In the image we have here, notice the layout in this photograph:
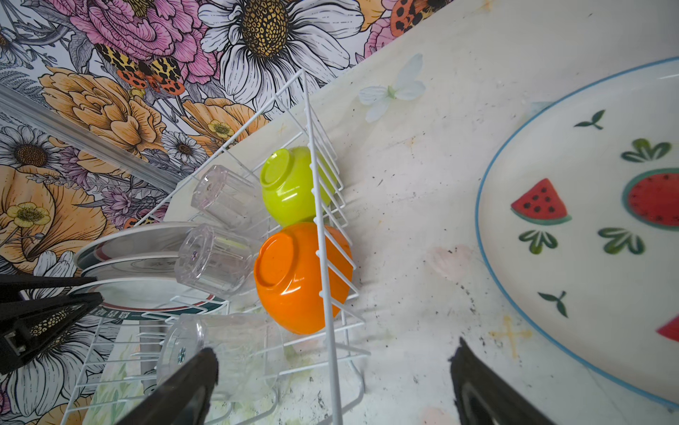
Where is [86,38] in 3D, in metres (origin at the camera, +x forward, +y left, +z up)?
(0.457, 0.471, 0.336)

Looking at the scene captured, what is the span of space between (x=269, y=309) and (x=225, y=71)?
479 millimetres

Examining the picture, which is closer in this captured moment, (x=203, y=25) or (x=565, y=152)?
(x=565, y=152)

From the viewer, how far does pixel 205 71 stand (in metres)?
0.491

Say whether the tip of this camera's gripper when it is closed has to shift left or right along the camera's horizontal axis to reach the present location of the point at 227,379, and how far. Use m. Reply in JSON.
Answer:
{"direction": "left", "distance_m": 0.094}

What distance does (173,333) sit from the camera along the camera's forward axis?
0.225m

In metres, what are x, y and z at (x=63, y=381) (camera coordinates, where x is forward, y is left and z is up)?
(0.575, 0.654, -0.352)

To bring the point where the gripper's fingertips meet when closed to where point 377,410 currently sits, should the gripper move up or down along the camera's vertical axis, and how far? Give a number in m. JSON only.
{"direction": "down", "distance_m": 0.100}

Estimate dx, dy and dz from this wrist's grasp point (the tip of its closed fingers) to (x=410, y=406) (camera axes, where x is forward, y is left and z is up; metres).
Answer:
(0.099, -0.064, -0.087)

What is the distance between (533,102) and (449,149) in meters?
0.078

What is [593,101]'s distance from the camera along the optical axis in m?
0.185

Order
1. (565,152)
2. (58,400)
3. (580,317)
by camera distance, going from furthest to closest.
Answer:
(58,400), (565,152), (580,317)

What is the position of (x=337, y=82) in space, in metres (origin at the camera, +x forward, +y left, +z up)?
(0.449, -0.008, 0.253)

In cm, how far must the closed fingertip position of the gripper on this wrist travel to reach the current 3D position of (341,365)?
16.6

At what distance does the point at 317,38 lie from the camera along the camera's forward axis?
0.422 m

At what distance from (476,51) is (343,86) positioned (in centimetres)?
21.5

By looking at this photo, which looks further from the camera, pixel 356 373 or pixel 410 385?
pixel 356 373

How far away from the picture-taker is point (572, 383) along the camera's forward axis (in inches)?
5.83

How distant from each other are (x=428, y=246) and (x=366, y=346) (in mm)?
109

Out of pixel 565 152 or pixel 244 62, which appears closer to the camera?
pixel 565 152

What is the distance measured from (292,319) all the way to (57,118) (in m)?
0.867

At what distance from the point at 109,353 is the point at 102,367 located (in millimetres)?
30

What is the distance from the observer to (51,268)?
591 mm

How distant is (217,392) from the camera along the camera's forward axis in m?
0.218

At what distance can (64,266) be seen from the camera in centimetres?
61.0

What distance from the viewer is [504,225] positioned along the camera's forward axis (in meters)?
0.192

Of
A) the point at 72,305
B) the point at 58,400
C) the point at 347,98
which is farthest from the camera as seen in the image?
the point at 58,400
